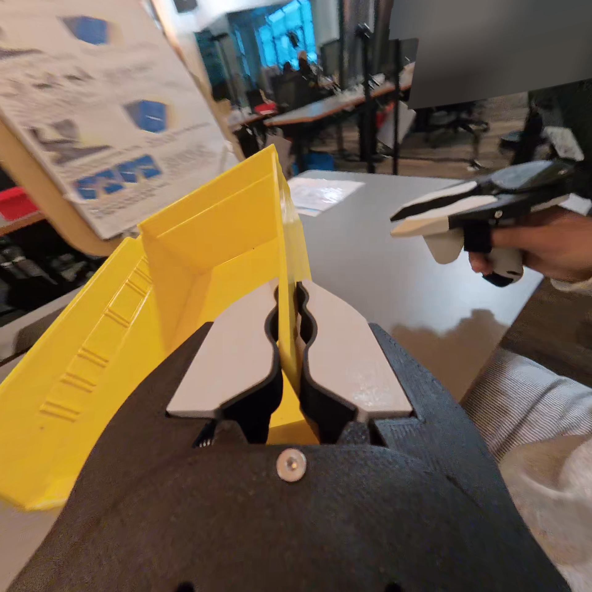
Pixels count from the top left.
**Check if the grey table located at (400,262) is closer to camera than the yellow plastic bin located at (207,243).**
no

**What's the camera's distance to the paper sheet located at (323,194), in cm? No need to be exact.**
72

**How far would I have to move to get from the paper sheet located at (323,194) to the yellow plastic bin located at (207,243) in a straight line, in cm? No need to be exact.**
49

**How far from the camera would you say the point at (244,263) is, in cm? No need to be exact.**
32

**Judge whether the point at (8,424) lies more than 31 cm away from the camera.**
no

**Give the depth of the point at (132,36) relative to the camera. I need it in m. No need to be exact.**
0.42

